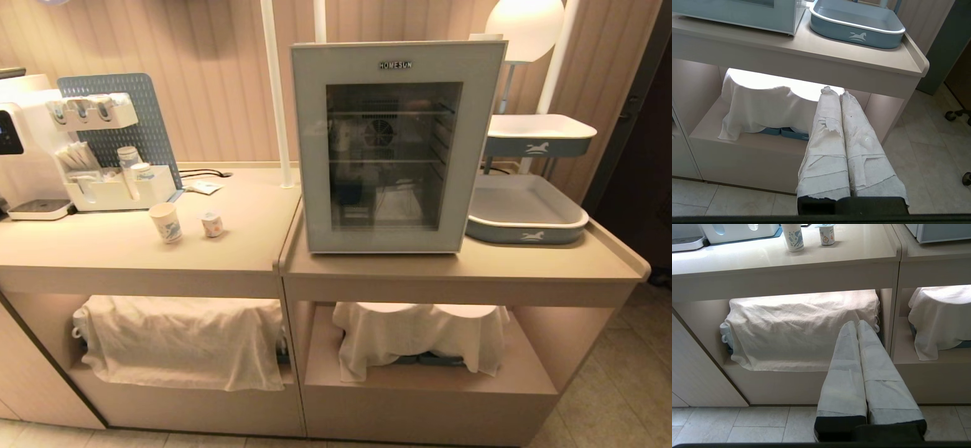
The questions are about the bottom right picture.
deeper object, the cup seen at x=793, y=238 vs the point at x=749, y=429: point at x=749, y=429
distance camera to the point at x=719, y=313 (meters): 1.033
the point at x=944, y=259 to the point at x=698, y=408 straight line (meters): 1.585
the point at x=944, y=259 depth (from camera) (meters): 0.544
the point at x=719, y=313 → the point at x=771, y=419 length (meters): 0.676
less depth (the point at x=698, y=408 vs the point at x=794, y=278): point at x=794, y=278
